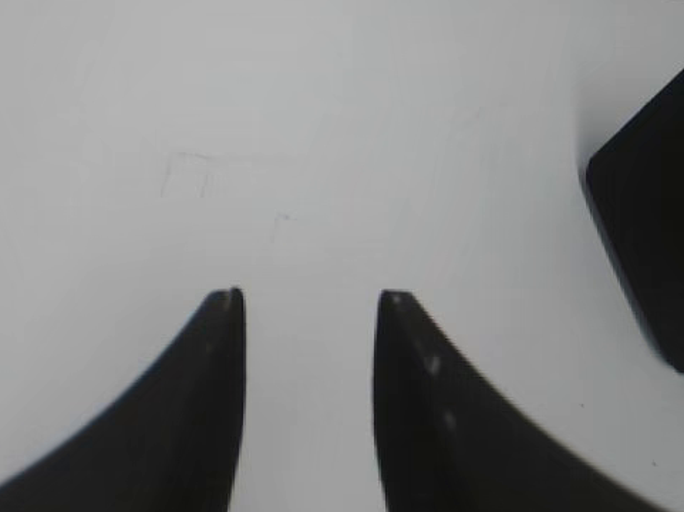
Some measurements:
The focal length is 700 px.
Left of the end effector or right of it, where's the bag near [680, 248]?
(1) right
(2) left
1
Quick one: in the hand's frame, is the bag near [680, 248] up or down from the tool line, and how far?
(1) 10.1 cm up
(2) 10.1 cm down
2
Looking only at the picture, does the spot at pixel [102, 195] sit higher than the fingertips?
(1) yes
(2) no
1
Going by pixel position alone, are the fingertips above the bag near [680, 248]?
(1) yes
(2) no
2
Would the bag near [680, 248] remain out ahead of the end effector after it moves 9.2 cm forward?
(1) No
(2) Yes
2
